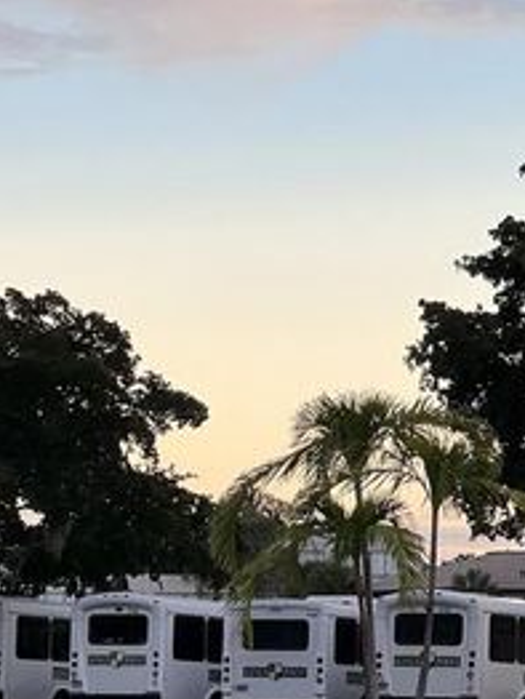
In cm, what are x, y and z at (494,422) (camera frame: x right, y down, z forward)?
(357, 113, 3945)

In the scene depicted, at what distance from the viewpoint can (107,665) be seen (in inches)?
2260

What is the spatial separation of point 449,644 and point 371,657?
20.9 metres

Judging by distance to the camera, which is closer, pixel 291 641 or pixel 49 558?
pixel 291 641

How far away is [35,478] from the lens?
6179cm

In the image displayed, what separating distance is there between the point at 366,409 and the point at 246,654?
78.9 ft

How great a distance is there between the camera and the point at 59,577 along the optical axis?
215 ft

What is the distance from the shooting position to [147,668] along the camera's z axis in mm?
57048

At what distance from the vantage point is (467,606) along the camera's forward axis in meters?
51.6

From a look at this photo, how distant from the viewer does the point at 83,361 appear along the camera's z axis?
6247 centimetres

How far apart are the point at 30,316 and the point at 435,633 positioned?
16.2 meters

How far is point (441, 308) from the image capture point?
3995cm

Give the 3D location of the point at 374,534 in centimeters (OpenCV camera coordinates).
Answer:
(137, 226, 3127)

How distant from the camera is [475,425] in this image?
102 ft

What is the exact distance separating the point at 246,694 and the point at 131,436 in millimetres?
11073

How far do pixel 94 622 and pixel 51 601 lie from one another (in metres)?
6.56

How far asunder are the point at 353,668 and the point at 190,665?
4502 mm

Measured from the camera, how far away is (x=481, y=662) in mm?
51996

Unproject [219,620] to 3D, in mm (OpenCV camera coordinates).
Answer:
(-990, 6283, 59538)
